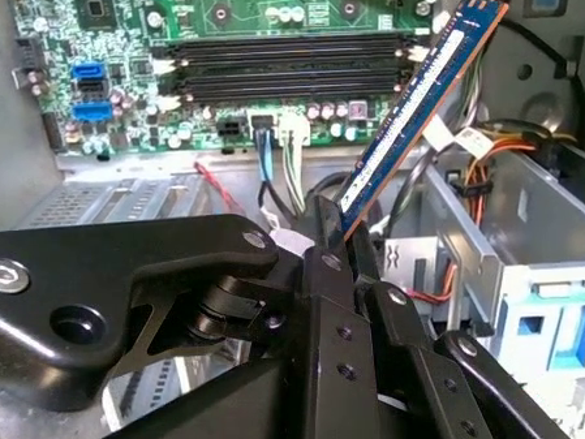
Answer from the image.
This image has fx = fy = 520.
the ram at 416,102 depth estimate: 0.15 m
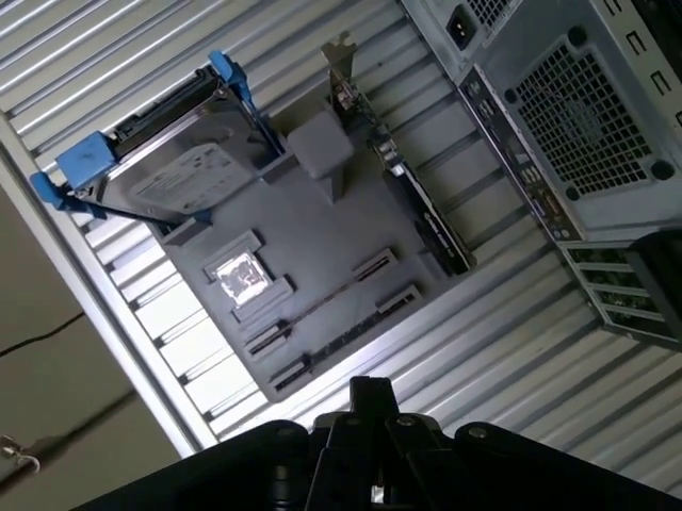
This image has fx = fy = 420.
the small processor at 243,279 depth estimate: 0.35 m
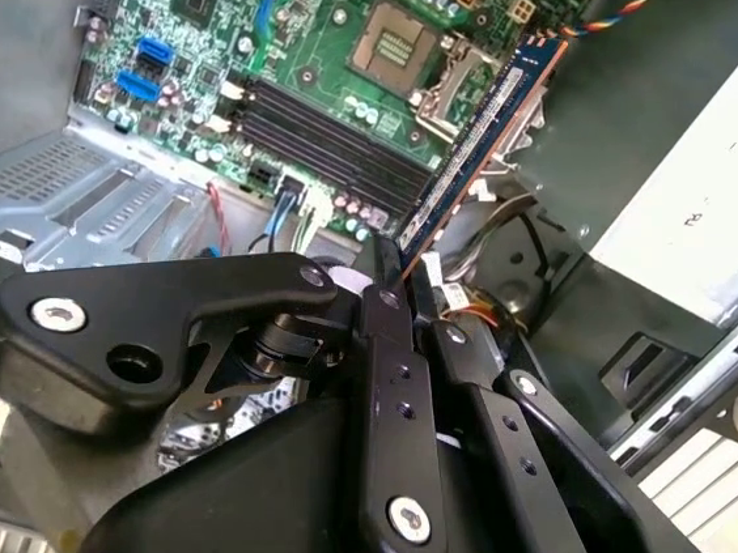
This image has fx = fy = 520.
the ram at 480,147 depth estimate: 0.14 m
